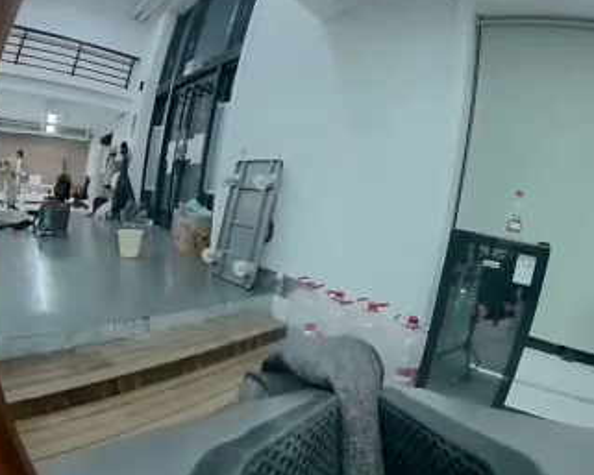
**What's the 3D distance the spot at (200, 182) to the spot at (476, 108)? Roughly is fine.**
339 centimetres.

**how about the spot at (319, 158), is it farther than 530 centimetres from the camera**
No.

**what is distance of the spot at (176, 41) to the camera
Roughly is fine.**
517 centimetres.

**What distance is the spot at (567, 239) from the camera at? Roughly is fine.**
114 centimetres.

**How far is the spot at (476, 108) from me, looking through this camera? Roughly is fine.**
151 centimetres.

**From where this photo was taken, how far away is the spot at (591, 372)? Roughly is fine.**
97 centimetres.

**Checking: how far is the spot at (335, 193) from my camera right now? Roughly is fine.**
201 centimetres.

